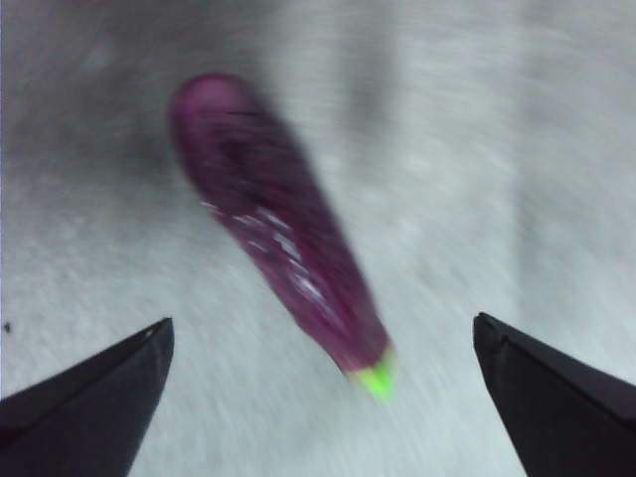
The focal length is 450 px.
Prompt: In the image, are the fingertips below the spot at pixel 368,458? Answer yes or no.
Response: No

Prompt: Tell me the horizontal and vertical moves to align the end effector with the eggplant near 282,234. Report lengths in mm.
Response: left by 17, up by 11

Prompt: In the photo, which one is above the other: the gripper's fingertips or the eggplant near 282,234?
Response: The eggplant near 282,234

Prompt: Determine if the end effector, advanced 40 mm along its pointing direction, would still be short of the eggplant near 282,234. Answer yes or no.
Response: Yes

